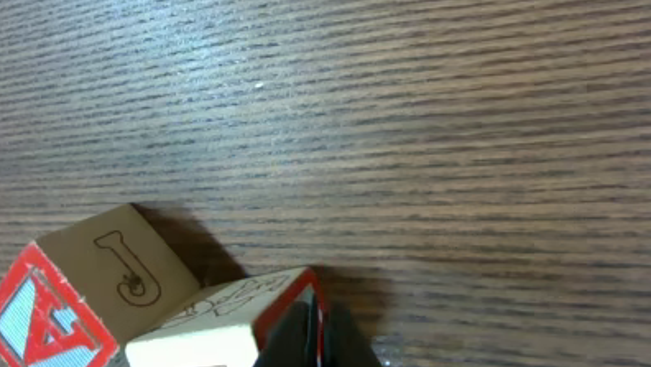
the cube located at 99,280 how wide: 28 millimeters
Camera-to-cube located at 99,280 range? 110 millimeters
